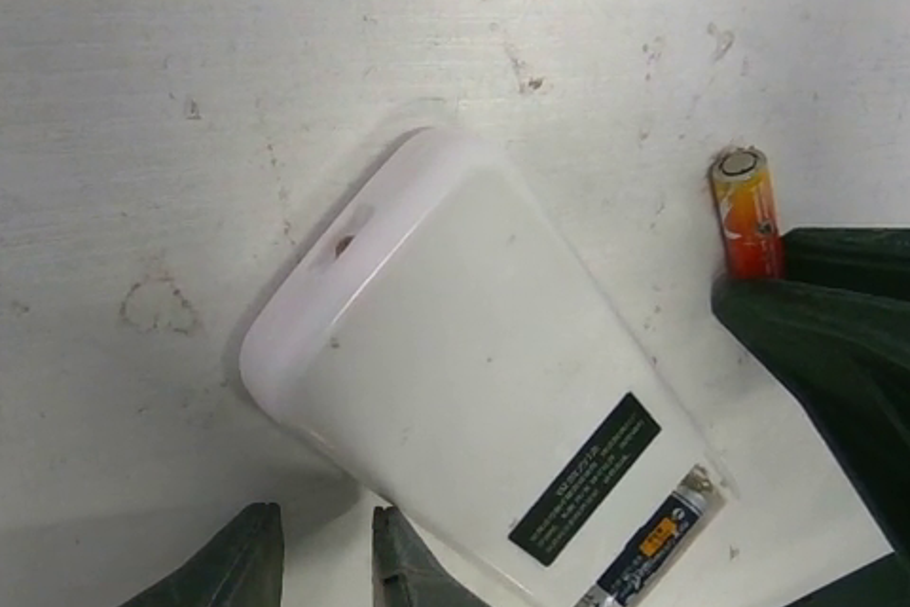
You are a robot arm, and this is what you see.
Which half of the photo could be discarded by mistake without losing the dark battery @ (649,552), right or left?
left
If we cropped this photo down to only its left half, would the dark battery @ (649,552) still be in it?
no
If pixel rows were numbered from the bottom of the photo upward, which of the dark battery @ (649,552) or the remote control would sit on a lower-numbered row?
the dark battery
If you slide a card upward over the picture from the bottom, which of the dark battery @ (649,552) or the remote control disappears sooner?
the dark battery
